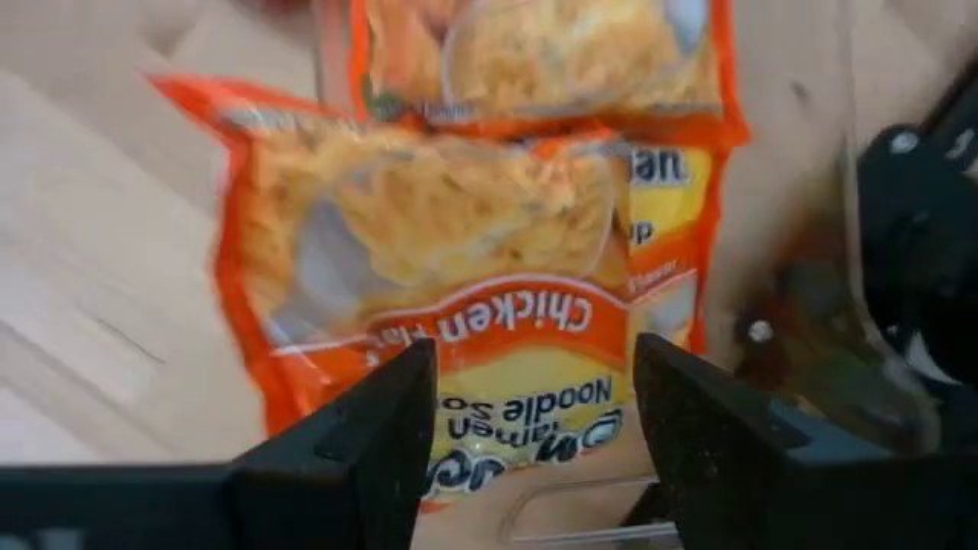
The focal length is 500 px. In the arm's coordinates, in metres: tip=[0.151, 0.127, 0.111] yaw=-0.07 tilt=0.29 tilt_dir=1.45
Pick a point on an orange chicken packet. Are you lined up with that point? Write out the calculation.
Orange chicken packet: at (457, 275)
Where the gripper would land: (523, 331)
Offset right in the picture ≈ -0.019 m
Offset up in the picture ≈ 0.017 m
Picture right, in the arm's axes = (cos(yaw), sin(yaw)) = (cos(-0.07), sin(-0.07)) = (0.998, -0.070)
Picture up, in the arm's axes = (-sin(yaw), cos(yaw)) = (0.070, 0.998)
Move = offset right × picture right + offset up × picture up = -0.019 × (0.998, -0.070) + 0.017 × (0.070, 0.998) = (-0.018, 0.018) m
New position = tip + move = (0.151, 0.127) + (-0.018, 0.018) = (0.133, 0.145) m
Distance to move = √((-0.018)² + 0.018²) = 0.025 m
Lined up (within 0.02 m)? 0.025 ≥ 0.02, so no
